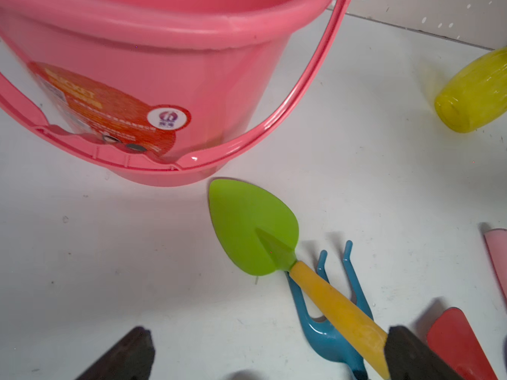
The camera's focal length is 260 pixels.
### find the forward offset of the pink bucket at (150, 53) from the fingertips along the gripper's pointing direction
Approx. 0.052 metres.

### In which lateral direction, left or right, does the pink bucket at (150, 53) sit relative to the gripper?
My answer: left.

